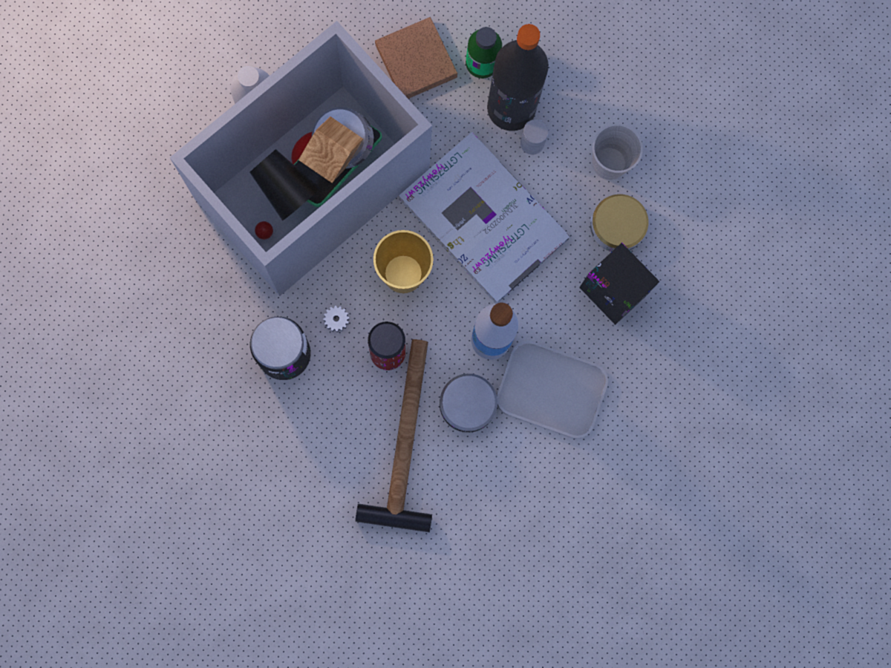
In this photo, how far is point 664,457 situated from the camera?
2022mm

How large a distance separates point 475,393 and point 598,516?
259 millimetres

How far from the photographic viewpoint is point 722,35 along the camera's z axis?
2129 mm

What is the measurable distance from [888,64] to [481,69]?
0.644m

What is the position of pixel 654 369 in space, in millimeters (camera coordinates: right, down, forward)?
(315, 54, 2042)

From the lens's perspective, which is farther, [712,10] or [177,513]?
[712,10]

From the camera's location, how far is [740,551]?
78.88 inches

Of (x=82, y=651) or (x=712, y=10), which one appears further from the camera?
(x=712, y=10)

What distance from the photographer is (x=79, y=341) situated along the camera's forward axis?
6.640 feet

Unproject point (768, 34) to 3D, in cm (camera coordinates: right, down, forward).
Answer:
(50.8, -47.1, 213.1)

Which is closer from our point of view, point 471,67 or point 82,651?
point 82,651

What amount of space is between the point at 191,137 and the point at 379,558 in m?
0.700

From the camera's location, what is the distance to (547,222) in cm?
205.2

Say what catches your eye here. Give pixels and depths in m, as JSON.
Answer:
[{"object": "cup", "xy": [283, 184], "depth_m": 1.885}, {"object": "tray", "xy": [552, 390], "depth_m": 2.030}]

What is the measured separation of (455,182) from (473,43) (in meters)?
0.209

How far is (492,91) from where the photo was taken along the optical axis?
1.993 m

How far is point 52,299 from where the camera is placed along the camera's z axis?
203.3 cm

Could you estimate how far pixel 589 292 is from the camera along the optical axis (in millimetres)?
2032
